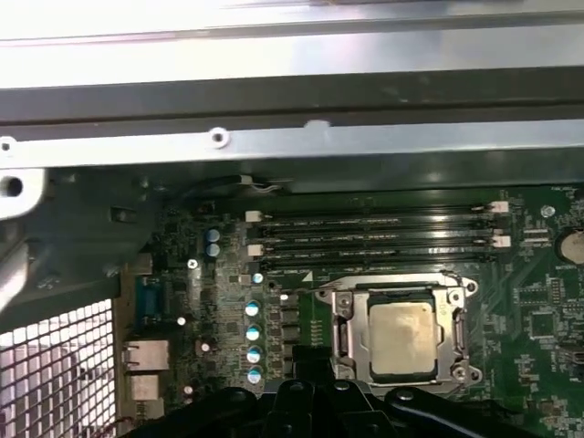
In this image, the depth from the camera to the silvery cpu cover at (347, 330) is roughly 9 inches.
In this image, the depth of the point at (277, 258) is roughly 9 inches.
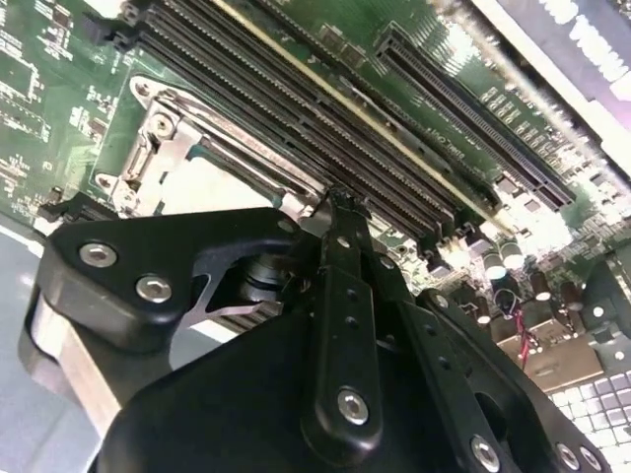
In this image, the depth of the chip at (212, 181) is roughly 6 inches.
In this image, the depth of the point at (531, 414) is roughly 3 inches.
